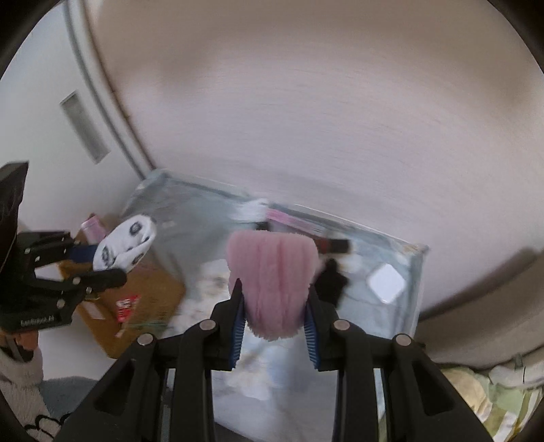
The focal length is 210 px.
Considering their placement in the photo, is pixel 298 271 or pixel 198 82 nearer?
pixel 298 271

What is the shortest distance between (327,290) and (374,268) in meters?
0.094

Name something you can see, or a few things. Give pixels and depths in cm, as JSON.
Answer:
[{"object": "pale blue floral cloth", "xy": [190, 238], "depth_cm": 40.7}, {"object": "long pink packet", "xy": [288, 219], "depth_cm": 38.9}, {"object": "dark-capped red bottle", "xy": [335, 245], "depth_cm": 35.4}]

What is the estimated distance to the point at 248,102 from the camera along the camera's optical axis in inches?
10.05

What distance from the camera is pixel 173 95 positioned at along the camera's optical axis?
0.922ft

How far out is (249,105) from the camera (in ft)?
0.851

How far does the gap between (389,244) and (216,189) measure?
1.237 ft

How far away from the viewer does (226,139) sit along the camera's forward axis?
0.331 meters

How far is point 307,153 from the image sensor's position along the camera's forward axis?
0.290m

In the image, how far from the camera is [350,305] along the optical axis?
0.979 ft

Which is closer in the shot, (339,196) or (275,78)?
(275,78)

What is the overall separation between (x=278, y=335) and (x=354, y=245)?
287mm

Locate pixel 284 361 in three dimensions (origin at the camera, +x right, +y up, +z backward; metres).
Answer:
(0.018, -0.194, -0.264)

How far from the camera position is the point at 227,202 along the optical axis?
0.447m

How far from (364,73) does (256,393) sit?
1.448 ft

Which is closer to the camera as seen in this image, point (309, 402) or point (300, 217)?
point (309, 402)

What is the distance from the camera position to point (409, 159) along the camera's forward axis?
0.215 metres

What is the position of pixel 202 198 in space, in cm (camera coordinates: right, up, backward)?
(-16.2, 7.5, -46.3)
